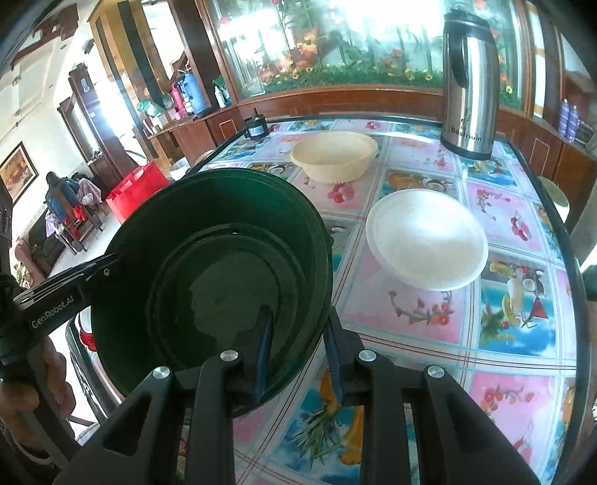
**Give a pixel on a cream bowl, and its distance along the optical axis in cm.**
x=333, y=157, 39 cm

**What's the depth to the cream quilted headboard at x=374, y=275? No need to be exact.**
Cream quilted headboard not found.

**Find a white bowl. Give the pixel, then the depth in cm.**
x=425, y=238, 23 cm

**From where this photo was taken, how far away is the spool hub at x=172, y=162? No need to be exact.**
No spool hub visible.

